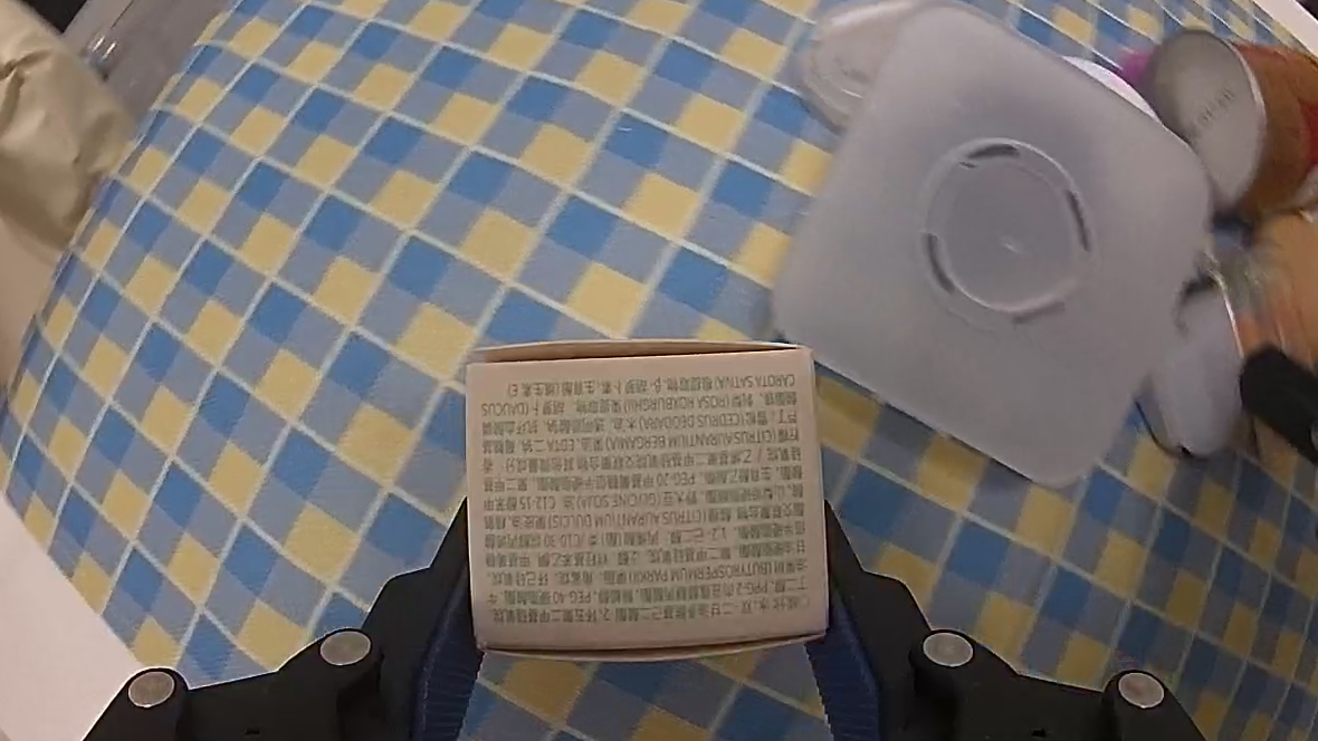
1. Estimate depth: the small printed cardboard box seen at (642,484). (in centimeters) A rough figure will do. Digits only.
9
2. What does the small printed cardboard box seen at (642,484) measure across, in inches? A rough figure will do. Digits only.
2
